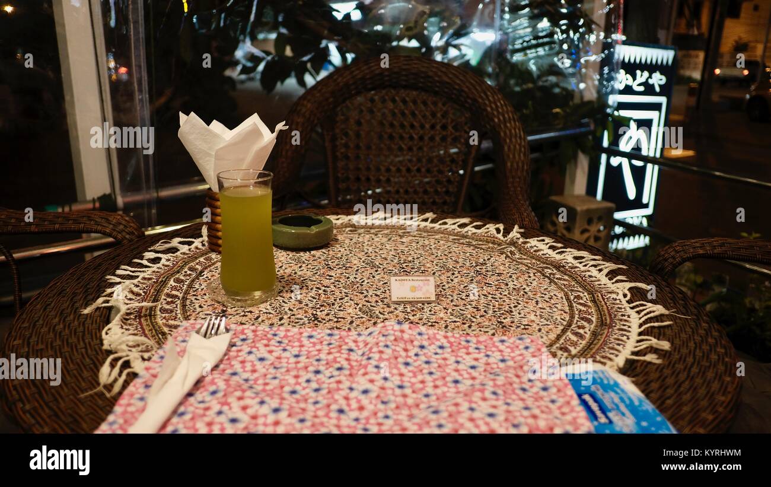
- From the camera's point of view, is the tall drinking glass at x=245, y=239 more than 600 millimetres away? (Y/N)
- Y
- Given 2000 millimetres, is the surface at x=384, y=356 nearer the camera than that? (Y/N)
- Y
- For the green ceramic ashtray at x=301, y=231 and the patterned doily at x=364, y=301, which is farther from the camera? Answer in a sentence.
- I think the green ceramic ashtray.
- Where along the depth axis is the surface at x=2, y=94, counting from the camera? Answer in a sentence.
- I'd say 1624 millimetres.
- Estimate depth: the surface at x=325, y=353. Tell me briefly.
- About 884 millimetres from the camera.
